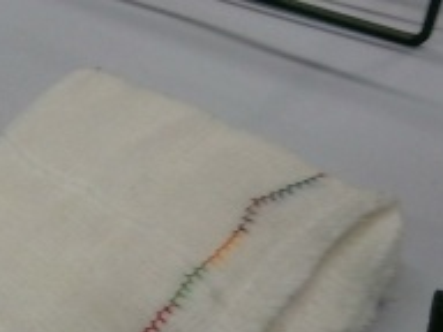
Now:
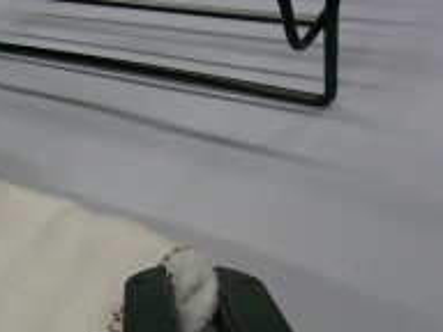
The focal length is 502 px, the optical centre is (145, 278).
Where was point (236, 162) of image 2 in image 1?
[326, 84]
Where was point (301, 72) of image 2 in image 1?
[397, 14]
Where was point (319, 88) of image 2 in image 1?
[415, 30]
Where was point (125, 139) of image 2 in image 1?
[219, 52]
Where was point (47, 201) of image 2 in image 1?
[151, 89]
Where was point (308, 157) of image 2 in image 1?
[395, 88]
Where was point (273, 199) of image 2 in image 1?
[360, 119]
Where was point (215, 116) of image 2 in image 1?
[309, 42]
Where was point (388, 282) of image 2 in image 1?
out of view
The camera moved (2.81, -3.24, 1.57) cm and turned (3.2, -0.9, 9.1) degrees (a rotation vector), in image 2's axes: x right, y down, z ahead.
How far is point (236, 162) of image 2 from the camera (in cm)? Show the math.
Match in image 1: (326, 84)
Lens distortion: small
With the camera's turn undone = (326, 84) rotated by (-3.2, 0.9, -9.1) degrees = (301, 88)
Parallax in y = 88 - 162 = -74 px
Pixels from centre = 88 - 278 = -190 px
Depth = (focal length * move down - pixels from centre * move ahead) / parallax = (502 * (-3.24) - (-190) * 1.57) / (-74) = (-1626.48 - (-298.3)) / (-74) = -1328.18 / (-74) = 17.9 cm
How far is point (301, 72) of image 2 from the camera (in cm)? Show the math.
Match in image 1: (397, 14)
Lens distortion: small
With the camera's turn undone = (397, 14) rotated by (-3.2, 0.9, -9.1) degrees = (357, 11)
Parallax in y = 11 - 72 = -61 px
Pixels from centre = 11 - 278 = -267 px
Depth = (focal length * move down - pixels from centre * move ahead) / parallax = (502 * (-3.24) - (-267) * 1.57) / (-61) = (-1626.48 - (-419.19)) / (-61) = -1207.29 / (-61) = 19.8 cm
